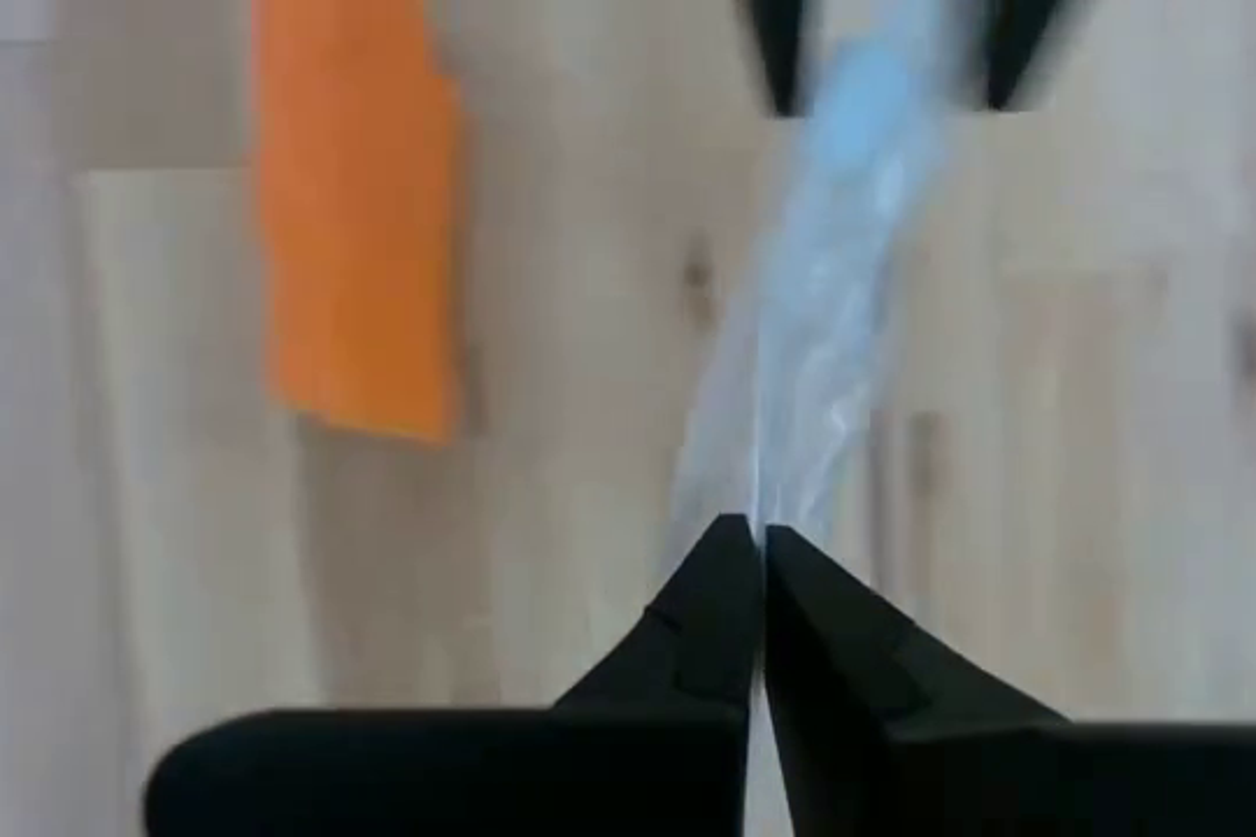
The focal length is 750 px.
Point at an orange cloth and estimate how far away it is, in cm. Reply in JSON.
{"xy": [361, 105], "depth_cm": 17.6}
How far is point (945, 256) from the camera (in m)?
0.235
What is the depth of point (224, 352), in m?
0.212
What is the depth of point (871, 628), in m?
0.072
